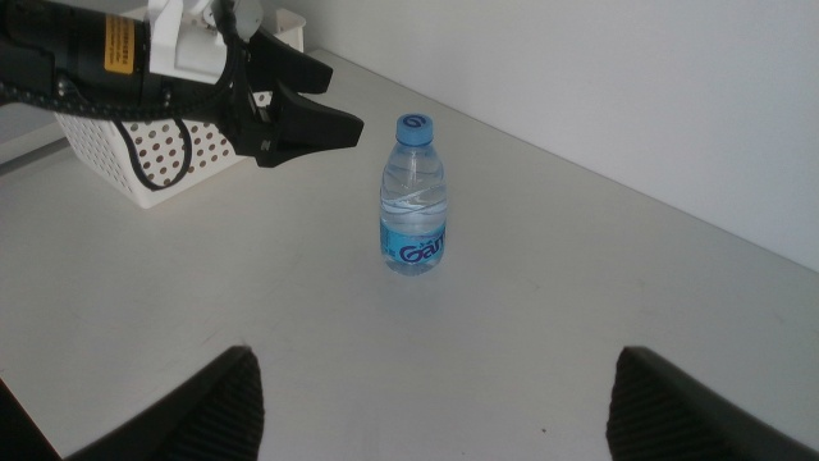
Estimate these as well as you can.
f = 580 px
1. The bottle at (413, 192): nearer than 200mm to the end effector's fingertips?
Nope.
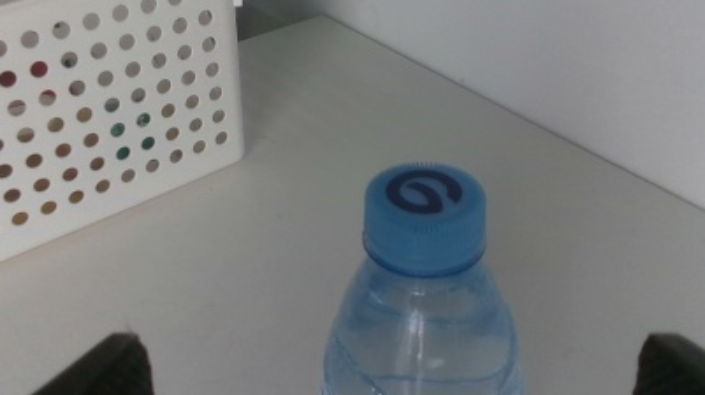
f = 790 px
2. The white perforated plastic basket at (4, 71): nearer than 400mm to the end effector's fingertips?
Yep.
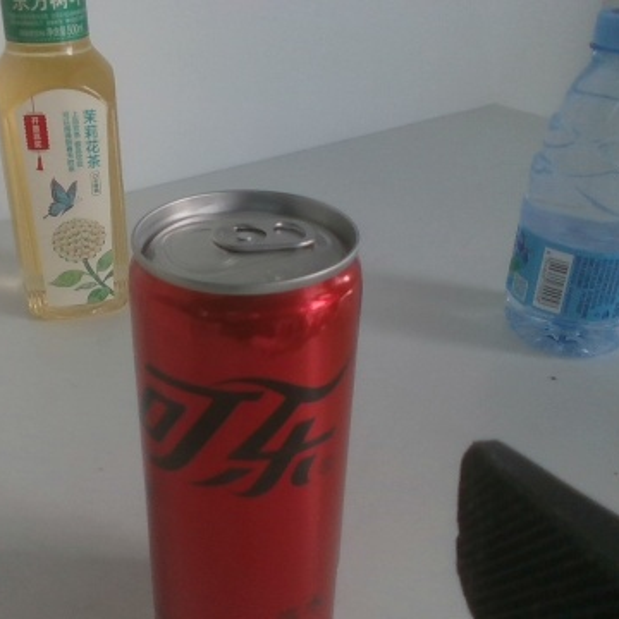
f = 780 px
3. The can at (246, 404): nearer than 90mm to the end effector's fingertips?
Yep.
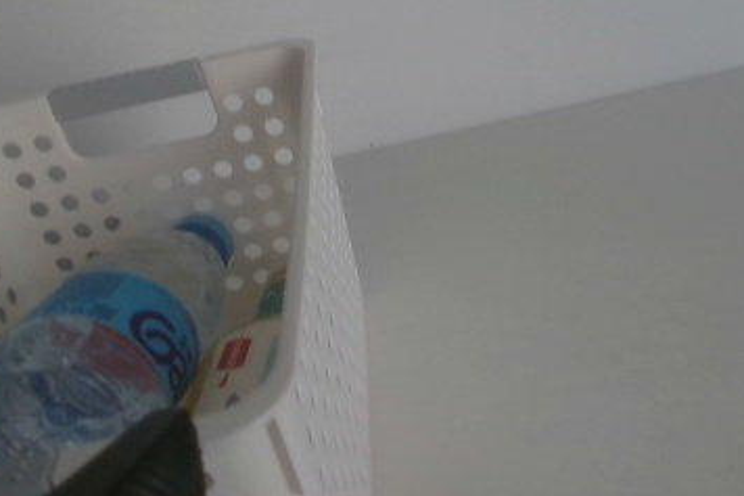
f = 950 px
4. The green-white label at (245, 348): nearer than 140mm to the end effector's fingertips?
Nope.
